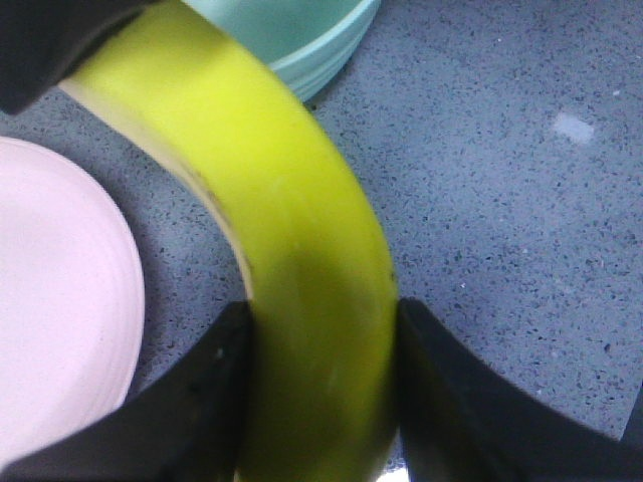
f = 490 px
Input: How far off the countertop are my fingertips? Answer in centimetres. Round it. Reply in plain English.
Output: The fingertips are 13 cm off the countertop.
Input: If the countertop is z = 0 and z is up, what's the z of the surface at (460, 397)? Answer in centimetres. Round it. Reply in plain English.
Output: The surface at (460, 397) is 17 cm above the countertop.
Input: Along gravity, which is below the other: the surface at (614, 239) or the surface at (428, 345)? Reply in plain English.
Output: Of the surface at (614, 239) and the surface at (428, 345), the surface at (614, 239) is lower.
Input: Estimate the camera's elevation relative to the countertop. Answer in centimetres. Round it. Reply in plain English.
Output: The lens's height over the countertop is 25 cm.
